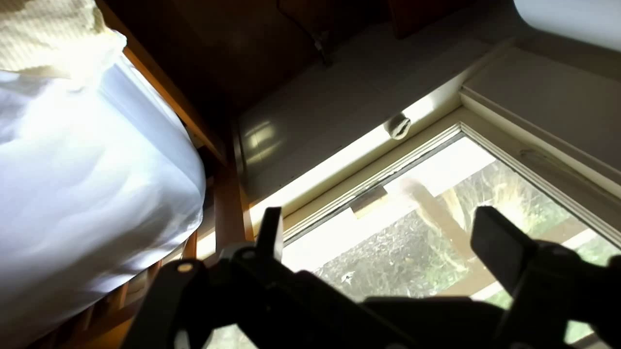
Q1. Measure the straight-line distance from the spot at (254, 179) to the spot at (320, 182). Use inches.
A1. About 7.7 in, straight-line.

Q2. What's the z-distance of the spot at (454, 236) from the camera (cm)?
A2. Maybe 74.7 cm.

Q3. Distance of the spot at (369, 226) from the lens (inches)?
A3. It's roughly 34.5 in from the lens.

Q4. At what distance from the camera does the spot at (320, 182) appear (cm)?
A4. Maybe 87.9 cm.

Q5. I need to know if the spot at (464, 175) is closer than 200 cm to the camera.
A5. yes

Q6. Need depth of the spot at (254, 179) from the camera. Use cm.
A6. Close to 96.4 cm.

